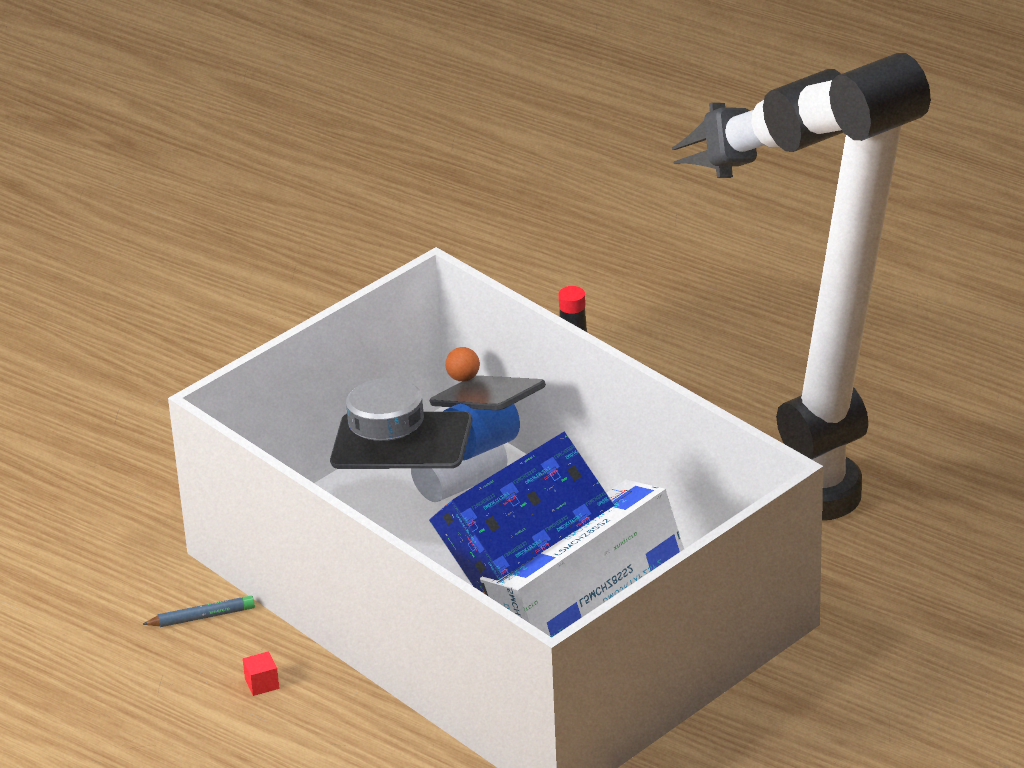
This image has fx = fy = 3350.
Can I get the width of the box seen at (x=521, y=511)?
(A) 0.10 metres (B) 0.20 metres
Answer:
(A)
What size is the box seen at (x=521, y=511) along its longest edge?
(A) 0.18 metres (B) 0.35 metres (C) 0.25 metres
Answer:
(A)
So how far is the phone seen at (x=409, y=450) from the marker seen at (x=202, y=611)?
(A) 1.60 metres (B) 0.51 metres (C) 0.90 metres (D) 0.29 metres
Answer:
(D)
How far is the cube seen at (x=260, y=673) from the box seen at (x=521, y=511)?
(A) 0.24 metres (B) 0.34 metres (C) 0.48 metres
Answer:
(B)
